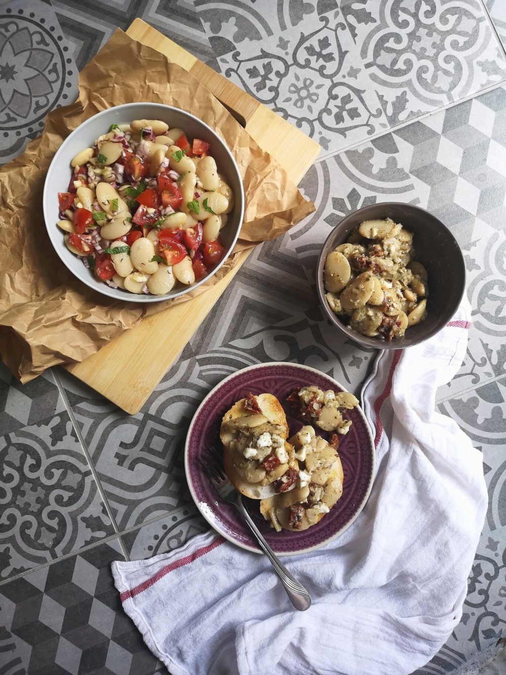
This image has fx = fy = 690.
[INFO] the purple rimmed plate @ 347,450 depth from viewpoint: 72.3 cm
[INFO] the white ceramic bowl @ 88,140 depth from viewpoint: 67.0 cm
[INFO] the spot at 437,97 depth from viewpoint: 77.5 cm
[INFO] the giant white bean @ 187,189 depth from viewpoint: 65.4 cm
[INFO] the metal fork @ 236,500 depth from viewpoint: 70.1 cm
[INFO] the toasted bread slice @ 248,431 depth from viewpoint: 67.0 cm
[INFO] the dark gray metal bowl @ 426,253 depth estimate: 70.1 cm
